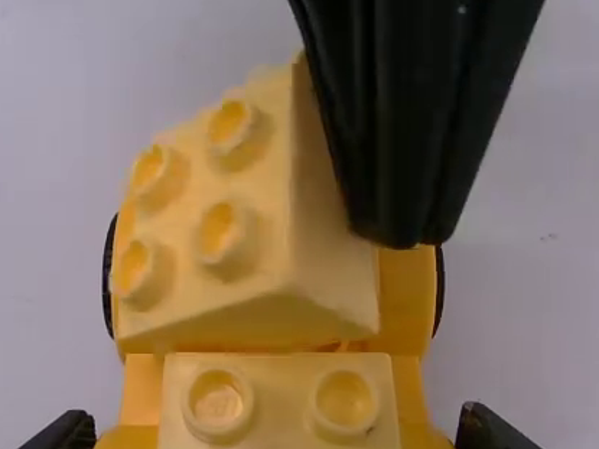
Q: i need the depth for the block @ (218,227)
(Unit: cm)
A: 7.0 cm
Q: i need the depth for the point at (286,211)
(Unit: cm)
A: 6.5 cm
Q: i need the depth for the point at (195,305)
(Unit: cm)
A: 7.0 cm
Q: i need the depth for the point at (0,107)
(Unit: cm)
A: 15.4 cm
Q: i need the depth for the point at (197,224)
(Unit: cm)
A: 7.1 cm
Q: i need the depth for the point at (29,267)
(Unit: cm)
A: 12.8 cm
